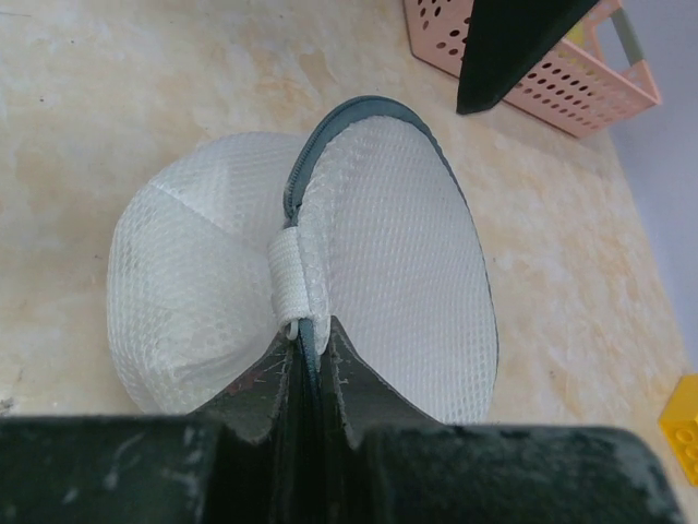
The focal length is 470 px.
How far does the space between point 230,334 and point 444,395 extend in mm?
86

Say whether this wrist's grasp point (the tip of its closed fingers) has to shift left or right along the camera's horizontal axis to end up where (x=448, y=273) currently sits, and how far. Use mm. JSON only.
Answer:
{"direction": "right", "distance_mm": 53}

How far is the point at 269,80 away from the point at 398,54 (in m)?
0.149

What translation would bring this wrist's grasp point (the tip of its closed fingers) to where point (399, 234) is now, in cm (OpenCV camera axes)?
(3.1, -3.3, 4.0)

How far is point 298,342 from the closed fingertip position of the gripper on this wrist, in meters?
0.031

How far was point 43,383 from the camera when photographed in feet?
0.595

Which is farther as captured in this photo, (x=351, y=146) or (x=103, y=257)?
(x=103, y=257)

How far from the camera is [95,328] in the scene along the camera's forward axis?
7.86 inches

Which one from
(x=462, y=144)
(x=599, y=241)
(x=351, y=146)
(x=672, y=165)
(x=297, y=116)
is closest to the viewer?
(x=351, y=146)

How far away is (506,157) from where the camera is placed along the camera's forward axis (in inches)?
17.90

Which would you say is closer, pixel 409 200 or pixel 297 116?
pixel 409 200

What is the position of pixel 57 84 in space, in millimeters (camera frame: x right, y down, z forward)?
(-145, -88, 227)

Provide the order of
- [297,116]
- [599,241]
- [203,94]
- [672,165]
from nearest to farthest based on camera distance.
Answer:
[203,94], [297,116], [599,241], [672,165]

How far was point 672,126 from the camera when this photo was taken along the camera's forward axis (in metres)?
0.596

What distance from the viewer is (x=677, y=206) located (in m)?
0.580

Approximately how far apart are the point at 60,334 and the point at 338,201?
0.429 ft

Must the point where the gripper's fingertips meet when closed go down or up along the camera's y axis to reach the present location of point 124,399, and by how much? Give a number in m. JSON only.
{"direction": "down", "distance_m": 0.037}

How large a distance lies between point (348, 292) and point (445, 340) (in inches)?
2.03

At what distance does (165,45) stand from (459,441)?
0.988ft

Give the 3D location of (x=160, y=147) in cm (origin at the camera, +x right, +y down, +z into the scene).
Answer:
(-10.1, -6.1, 24.8)

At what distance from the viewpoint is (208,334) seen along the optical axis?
0.533 ft

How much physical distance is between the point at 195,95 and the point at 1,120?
0.101 metres

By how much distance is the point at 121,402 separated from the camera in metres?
0.195

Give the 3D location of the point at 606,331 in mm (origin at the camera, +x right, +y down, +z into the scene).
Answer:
(241, 65, 450)

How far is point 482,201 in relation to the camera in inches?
15.95

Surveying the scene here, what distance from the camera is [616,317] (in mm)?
470
